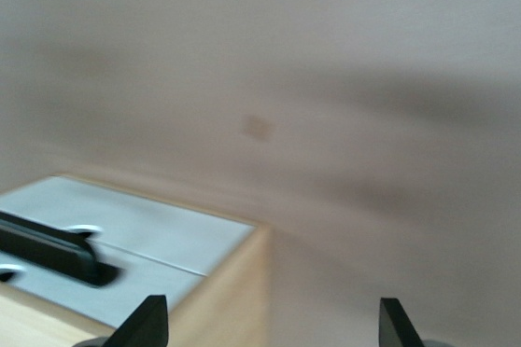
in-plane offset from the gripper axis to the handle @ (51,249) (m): 0.209 to the left / 0.025 down
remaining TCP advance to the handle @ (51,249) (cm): 15.3
